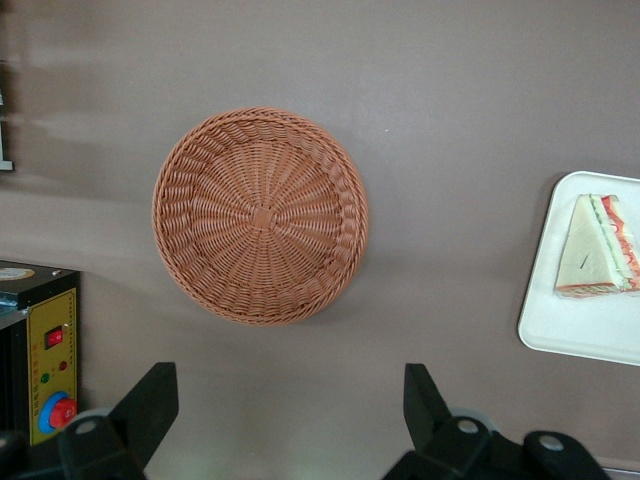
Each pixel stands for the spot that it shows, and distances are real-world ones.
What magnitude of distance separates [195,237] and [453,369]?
1.441 feet

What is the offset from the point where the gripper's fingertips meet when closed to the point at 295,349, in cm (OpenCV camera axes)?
(-3.0, 11.0, 44.2)

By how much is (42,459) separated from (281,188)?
1.548 ft

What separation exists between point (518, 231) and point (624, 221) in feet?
0.430

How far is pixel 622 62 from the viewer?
511 millimetres

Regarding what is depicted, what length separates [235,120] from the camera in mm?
500

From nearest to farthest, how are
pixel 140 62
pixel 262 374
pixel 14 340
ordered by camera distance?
pixel 14 340 < pixel 140 62 < pixel 262 374

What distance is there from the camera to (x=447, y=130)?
0.537 m

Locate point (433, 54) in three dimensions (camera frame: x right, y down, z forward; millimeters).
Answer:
(149, -258, 521)

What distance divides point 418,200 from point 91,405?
2.051 ft

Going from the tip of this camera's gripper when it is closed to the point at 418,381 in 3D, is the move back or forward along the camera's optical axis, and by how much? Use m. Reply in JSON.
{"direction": "back", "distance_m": 0.034}

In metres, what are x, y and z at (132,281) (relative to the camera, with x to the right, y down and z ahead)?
(-0.295, 0.056, 0.600)

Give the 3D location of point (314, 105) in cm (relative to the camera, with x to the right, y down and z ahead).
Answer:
(-1.2, -19.5, 54.0)

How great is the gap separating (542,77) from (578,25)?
0.074 metres

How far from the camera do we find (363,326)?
59.3 centimetres

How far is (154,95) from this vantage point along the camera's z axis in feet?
1.802

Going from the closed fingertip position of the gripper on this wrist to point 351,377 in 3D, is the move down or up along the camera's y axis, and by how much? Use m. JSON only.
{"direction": "down", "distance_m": 0.156}

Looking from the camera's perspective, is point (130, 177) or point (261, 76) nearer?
point (261, 76)

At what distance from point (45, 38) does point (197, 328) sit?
0.468 metres

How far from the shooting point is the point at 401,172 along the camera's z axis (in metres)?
0.550

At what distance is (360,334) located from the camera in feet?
1.954

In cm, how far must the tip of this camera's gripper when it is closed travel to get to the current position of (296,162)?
41.4

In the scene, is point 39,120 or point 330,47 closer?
point 330,47

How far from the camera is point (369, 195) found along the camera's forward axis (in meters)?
0.558

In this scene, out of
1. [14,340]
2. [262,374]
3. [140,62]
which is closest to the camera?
[14,340]

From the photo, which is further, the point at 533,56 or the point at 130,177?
the point at 130,177

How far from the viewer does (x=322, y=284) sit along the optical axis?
1.791ft
